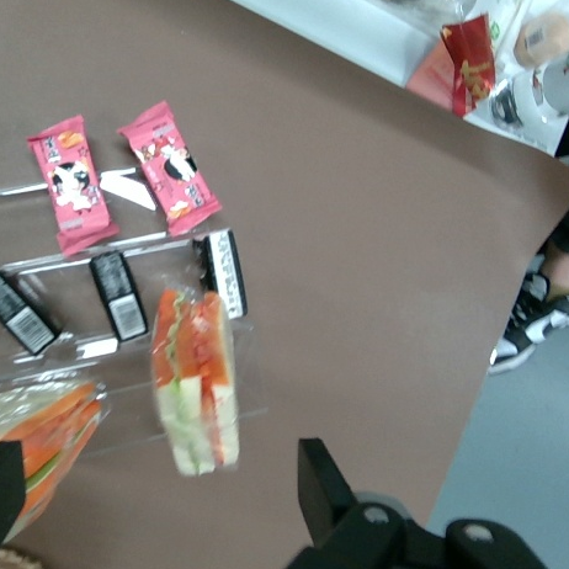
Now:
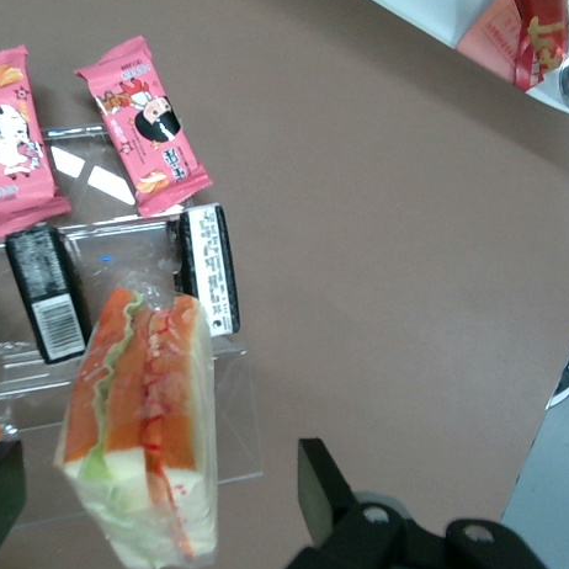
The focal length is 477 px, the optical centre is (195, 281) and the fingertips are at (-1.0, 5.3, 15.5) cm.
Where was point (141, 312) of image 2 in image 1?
[184, 304]
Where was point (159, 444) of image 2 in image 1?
[208, 375]
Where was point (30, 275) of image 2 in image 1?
[107, 283]
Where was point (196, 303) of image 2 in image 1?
[218, 297]
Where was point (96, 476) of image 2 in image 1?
[174, 394]
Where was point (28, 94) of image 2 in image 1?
[87, 151]
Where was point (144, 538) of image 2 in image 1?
[195, 442]
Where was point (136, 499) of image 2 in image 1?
[194, 410]
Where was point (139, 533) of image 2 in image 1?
[193, 438]
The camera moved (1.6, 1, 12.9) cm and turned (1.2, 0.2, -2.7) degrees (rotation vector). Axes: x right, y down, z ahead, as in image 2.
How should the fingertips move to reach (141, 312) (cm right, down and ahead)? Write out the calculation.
Match in image 1: (184, 304)
Lens distortion: small
With the camera's turn undone = (184, 304) rotated by (-1.2, -0.2, 2.7) degrees = (181, 313)
Shift in x = 181 - 141 = 40 px
Pixels from centre = 181 - 195 = -14 px
Depth = (focal length × move right - pixels from centre × move ahead) / shift = (477 × 1.6 - (-14) × 12.9) / 40 = (763.2 - (-180.6)) / 40 = 943.8 / 40 = 23.6 cm
Right of the camera = (x - centre x) × depth / focal length = (141 - 195) × 23.6 / 477 = -2.7 cm
Down from the camera = (y - centre y) × depth / focal length = (312 - 281) × 23.6 / 477 = 1.5 cm
Offset = (right, down, depth) - fingertips = (-2.7, 1.5, 23.6) - (-1.0, 5.3, 15.5) = (-1.7, -3.8, 8.1) cm
Between the fingers? no
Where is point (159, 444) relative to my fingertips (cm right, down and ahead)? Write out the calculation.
Match in image 1: (208, 375)
Lens distortion: small
With the camera's turn undone = (208, 375) rotated by (-1.2, -0.2, 2.7) degrees = (202, 386)
Shift in y = 386 - 444 = -58 px
Pixels from centre = 386 - 281 = 105 px
Depth = (focal length × move down - pixels from centre × move ahead) / shift = (477 × 1 - 105 × 12.9) / (-58) = (477 - 1354.5) / (-58) = -877.5 / (-58) = 15.1 cm
Right of the camera = (x - centre x) × depth / focal length = (159 - 195) × 15.1 / 477 = -1.1 cm
Down from the camera = (y - centre y) × depth / focal length = (444 - 281) × 15.1 / 477 = 5.2 cm
Offset = (right, down, depth) - fingertips = (-1.1, 5.2, 15.1) - (-1.0, 5.3, 15.5) = (-0.1, -0.1, -0.4) cm
Between the fingers? yes
